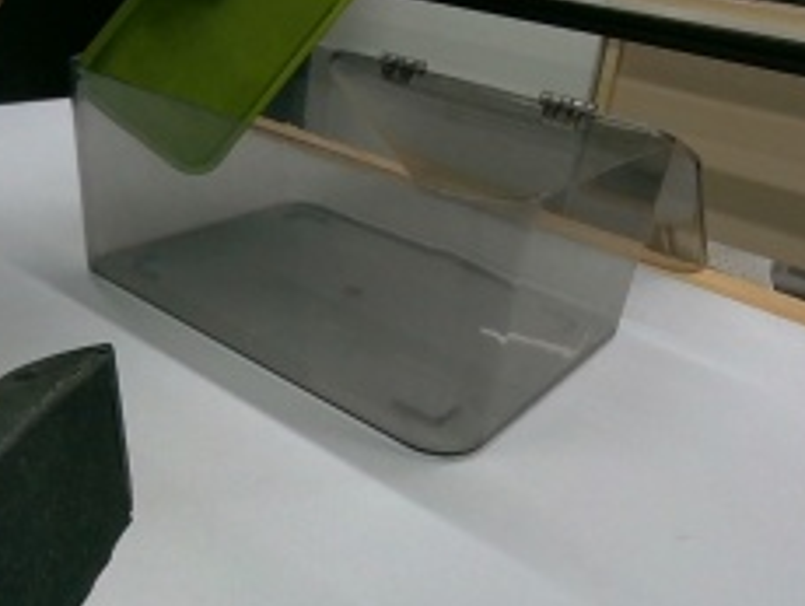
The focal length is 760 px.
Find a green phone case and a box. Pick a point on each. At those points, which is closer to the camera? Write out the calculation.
Green phone case: pixel (201, 47), depth ≈ 35.1 cm
Box: pixel (390, 264), depth ≈ 25.3 cm
Compare the depths: 25.3 < 35.1
Closer: box
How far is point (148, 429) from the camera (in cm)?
27.0
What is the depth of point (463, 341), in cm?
25.3
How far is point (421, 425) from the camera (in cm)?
27.2
